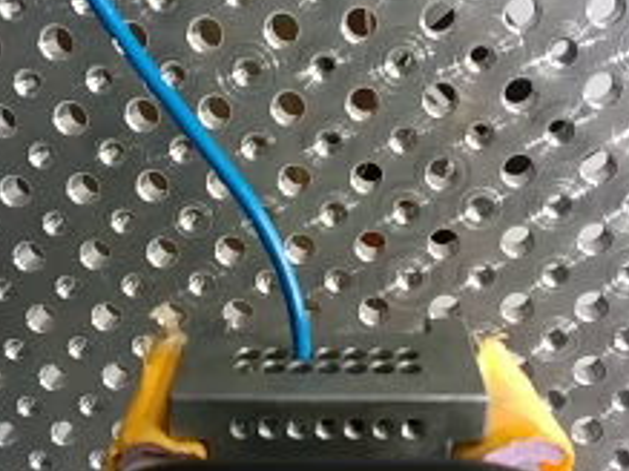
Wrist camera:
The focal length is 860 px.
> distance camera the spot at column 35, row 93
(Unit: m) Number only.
0.235
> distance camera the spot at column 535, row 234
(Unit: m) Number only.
0.235
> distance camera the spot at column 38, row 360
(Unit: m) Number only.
0.265
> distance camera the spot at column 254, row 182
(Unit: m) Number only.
0.238
